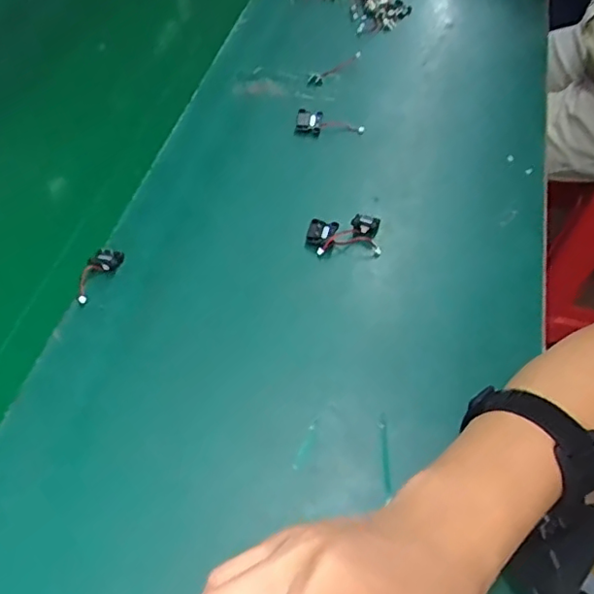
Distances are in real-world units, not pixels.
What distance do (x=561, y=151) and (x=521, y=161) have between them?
2.765 ft

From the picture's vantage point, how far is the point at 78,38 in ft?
2.177

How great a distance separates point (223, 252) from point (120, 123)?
19.4 centimetres

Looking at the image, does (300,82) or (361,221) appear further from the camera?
(300,82)

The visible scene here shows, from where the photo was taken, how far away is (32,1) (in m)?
0.708

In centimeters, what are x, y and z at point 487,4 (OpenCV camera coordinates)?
(25.4, -39.0, 80.4)

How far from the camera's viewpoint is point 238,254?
48.3 cm

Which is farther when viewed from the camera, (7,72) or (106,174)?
(7,72)

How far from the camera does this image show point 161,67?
63.4 centimetres

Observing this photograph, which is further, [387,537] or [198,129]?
[198,129]

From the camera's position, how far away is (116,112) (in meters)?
0.588

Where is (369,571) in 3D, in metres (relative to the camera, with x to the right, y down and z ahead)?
(0.025, 0.097, 0.212)

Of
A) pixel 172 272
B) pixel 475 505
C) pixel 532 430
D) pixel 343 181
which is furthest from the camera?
pixel 343 181

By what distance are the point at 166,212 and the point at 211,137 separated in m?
0.094

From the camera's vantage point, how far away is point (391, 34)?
666 mm

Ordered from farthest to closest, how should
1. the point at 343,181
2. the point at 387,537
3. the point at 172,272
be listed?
the point at 343,181
the point at 172,272
the point at 387,537

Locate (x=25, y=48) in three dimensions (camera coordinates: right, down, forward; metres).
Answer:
(-0.294, -0.270, 0.652)

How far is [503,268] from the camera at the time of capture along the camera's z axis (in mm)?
461

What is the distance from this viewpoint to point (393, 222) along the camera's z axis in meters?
0.496

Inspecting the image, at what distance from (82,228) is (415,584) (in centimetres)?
41.4

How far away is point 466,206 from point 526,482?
11.19 inches

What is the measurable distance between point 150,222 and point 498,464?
33.4 cm

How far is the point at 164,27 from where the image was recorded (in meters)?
0.678
